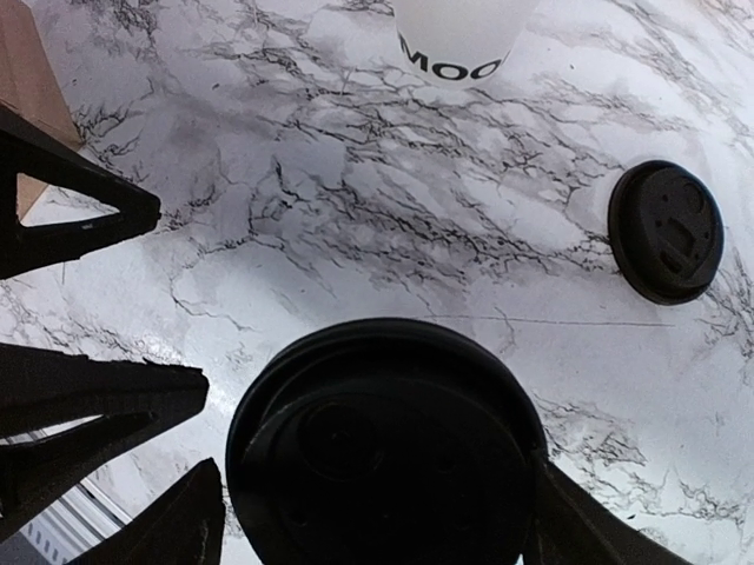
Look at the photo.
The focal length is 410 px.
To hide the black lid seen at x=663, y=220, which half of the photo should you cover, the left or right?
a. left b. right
b
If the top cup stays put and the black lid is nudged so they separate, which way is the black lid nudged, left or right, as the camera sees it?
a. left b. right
b
